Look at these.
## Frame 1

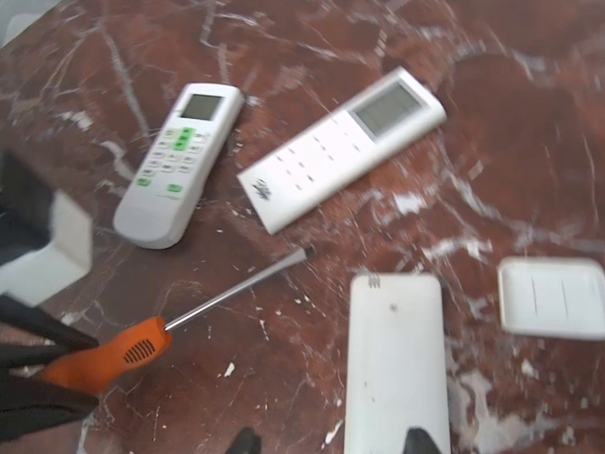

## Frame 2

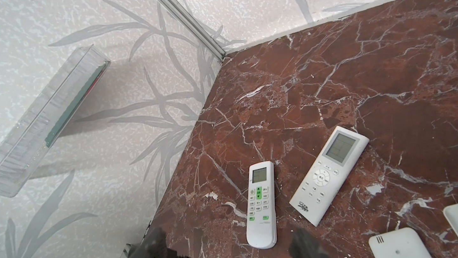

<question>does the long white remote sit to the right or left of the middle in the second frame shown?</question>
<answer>right</answer>
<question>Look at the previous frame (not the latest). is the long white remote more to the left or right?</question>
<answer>left</answer>
